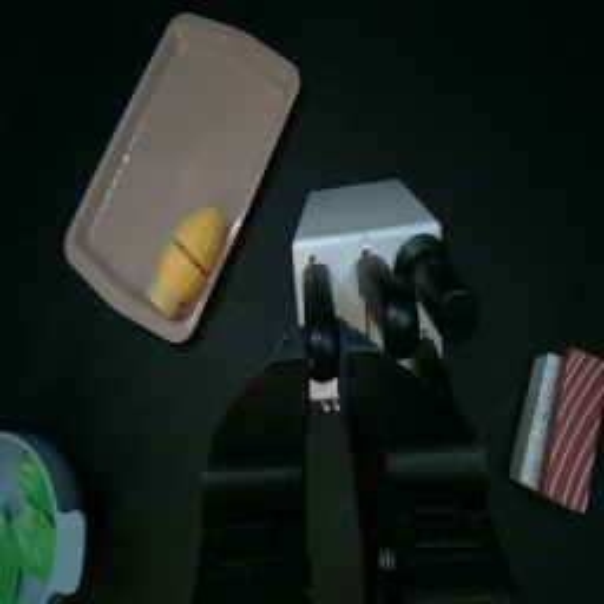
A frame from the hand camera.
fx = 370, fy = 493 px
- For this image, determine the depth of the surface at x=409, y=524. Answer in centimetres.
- 7.1 cm
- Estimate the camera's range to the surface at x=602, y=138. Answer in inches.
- 11.0 in
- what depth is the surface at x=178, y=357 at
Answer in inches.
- 12.4 in
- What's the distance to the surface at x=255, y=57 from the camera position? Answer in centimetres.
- 33.1 cm
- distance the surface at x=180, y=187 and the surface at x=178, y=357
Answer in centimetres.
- 11.2 cm
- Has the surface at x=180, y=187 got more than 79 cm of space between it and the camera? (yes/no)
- no
